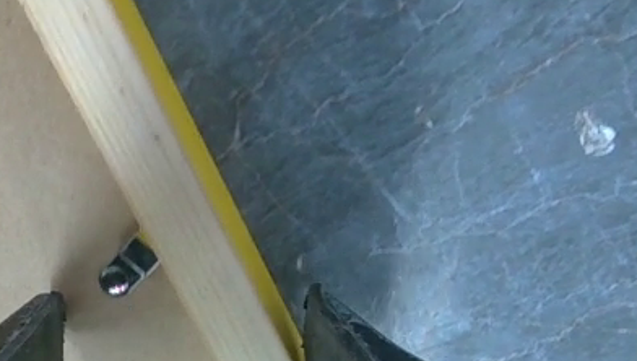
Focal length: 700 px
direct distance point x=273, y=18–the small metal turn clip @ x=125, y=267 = 0.060 m
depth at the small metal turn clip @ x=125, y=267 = 0.147 m
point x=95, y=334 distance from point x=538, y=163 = 0.103 m
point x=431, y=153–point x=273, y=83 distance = 0.036 m
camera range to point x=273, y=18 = 0.143 m
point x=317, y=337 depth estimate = 0.131 m
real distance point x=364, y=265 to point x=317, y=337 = 0.031 m
